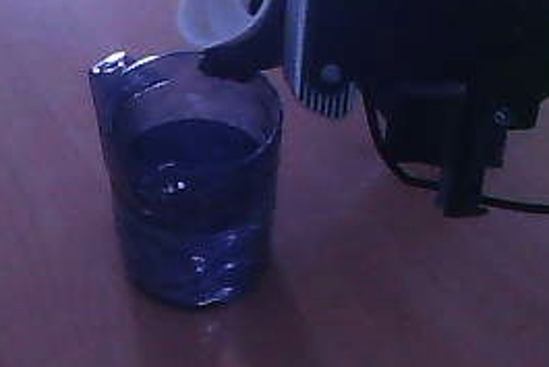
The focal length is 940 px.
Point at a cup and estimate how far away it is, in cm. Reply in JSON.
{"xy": [191, 137], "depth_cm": 44.6}
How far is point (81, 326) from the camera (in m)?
0.441
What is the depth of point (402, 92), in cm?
35.7
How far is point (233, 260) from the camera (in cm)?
42.5
